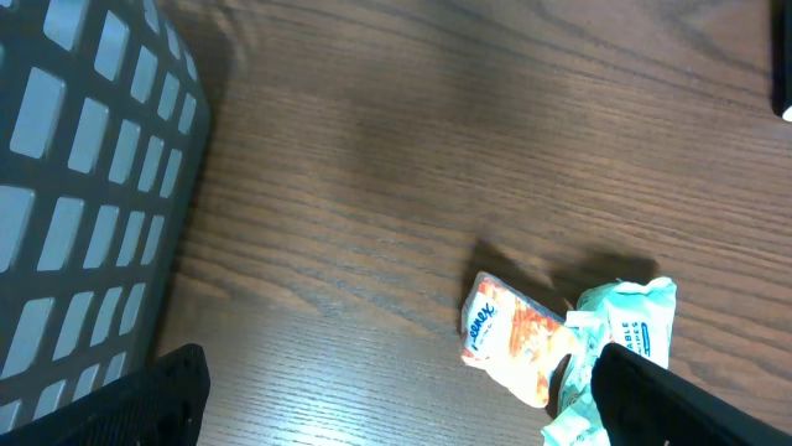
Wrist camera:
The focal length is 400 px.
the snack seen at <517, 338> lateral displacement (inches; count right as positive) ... 2.5
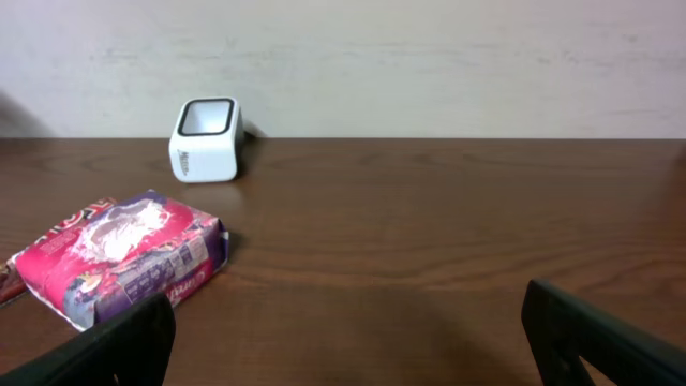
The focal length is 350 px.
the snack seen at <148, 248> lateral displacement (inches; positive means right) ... -6.2
